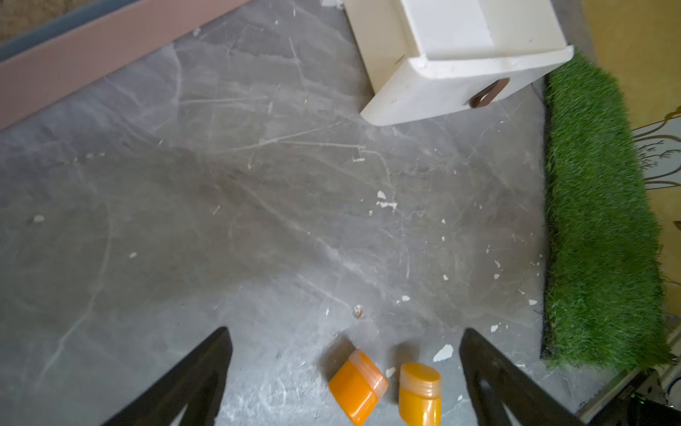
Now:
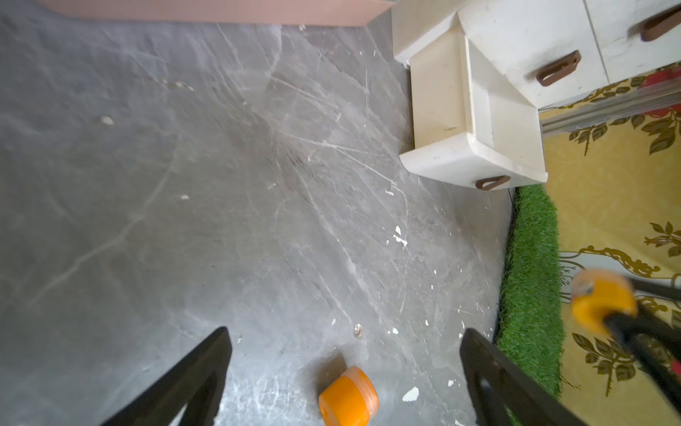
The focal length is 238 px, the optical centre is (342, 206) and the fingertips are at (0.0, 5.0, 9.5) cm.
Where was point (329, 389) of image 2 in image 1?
[336, 376]
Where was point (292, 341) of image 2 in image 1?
[285, 343]
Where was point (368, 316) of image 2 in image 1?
[367, 294]
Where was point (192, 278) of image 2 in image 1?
[165, 321]
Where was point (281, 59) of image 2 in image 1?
[184, 78]
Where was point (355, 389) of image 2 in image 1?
[357, 373]
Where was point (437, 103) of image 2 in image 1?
[380, 34]
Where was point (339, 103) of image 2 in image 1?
[267, 91]
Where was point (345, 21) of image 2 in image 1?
out of view
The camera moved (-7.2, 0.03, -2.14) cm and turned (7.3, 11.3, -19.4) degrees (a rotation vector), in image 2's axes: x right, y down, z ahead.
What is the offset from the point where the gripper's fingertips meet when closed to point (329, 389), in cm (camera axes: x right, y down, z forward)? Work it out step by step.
Same point in image 1: (336, 376)
Lens distortion: small
Without the rotation = (336, 376) rotated by (-7.3, -11.3, 19.4) degrees = (213, 415)
Shift in x = 213 - 329 = -116 px
Pixels from centre = 213 - 342 = -129 px
Depth = (focal length × move right - pixels from centre × move ahead) / shift = (238 × (-7.2) - (-129) × (-2.14)) / (-116) = (-1713.6 - 276.06) / (-116) = -1989.66 / (-116) = 17.2 cm
Right of the camera ≈ -1.0 cm
Down from the camera ≈ 12.4 cm
From the fingertips = (right, down, depth) - fingertips = (-1.0, 12.4, 17.2) - (0.0, 5.0, 9.5) = (-1.0, 7.4, 7.7) cm
Between the fingers? no
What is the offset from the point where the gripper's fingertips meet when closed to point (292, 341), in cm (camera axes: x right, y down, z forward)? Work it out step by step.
Same point in image 1: (285, 343)
Lens distortion: small
Without the rotation = (285, 343) rotated by (-7.3, -11.3, 19.4) degrees = (168, 361)
Shift in x = 168 - 292 = -124 px
Pixels from centre = 168 - 342 = -174 px
Depth = (focal length × move right - pixels from centre × move ahead) / shift = (238 × (-7.2) - (-174) × (-2.14)) / (-124) = (-1713.6 - 372.36) / (-124) = -2085.96 / (-124) = 16.8 cm
Right of the camera ≈ -3.6 cm
Down from the camera ≈ 8.9 cm
From the fingertips = (right, down, depth) - fingertips = (-3.6, 8.9, 16.8) - (0.0, 5.0, 9.5) = (-3.6, 3.9, 7.3) cm
Between the fingers? no
